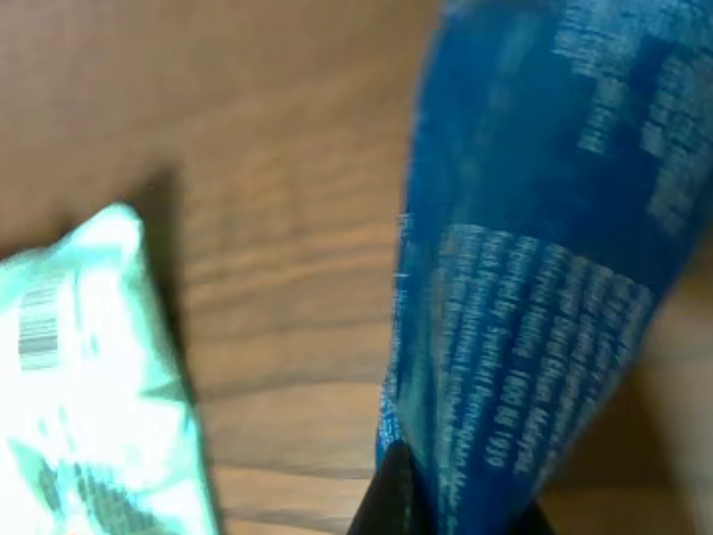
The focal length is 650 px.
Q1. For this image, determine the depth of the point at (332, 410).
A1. Around 0.168 m.

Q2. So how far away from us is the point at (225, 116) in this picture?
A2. The depth is 0.174 m.

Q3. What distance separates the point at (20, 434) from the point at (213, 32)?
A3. Roughly 0.114 m.

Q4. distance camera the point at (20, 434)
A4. Its depth is about 0.174 m.

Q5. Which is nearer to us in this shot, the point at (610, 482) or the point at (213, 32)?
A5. The point at (610, 482) is closer.

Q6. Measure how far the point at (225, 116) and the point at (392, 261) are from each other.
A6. 0.060 m or so.

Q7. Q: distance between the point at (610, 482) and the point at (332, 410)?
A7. It's about 0.070 m.

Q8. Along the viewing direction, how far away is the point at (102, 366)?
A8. 0.171 m.

